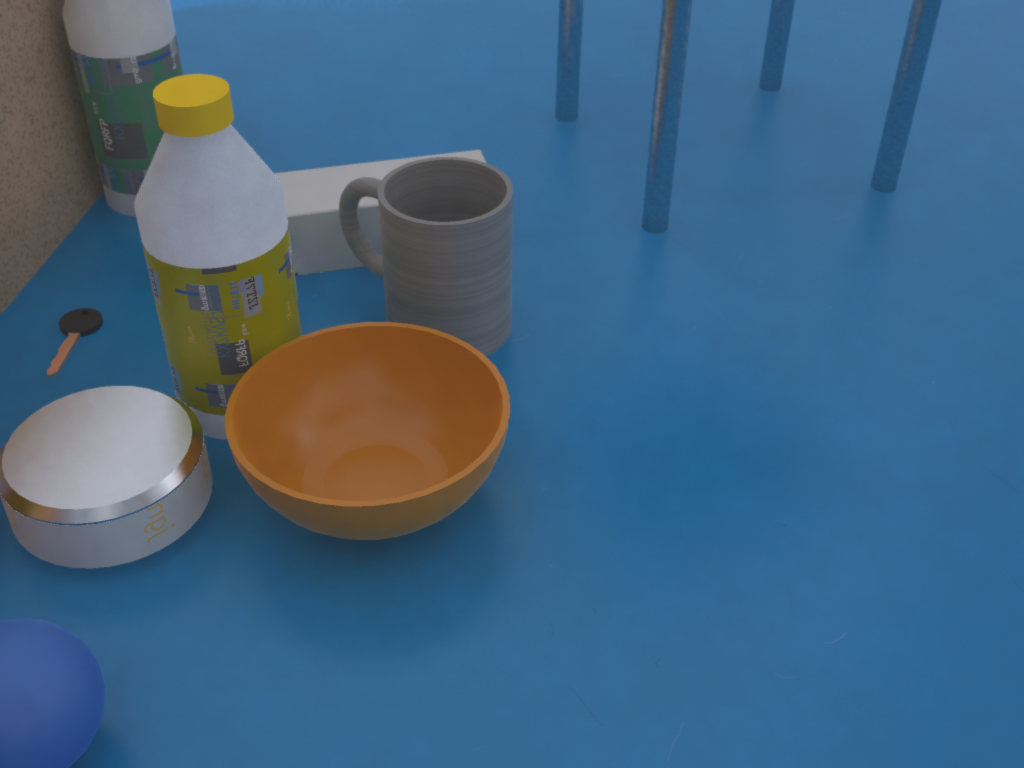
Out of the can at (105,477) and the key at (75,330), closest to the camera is the can.
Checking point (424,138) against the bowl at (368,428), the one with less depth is the bowl at (368,428).
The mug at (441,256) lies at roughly fifty-six centimetres from the camera.
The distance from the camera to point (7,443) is fifty centimetres.
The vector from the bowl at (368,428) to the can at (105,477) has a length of twelve centimetres.
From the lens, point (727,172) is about seventy-five centimetres away.
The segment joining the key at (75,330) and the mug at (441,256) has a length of twenty centimetres.
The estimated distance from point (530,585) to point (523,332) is seventeen centimetres.
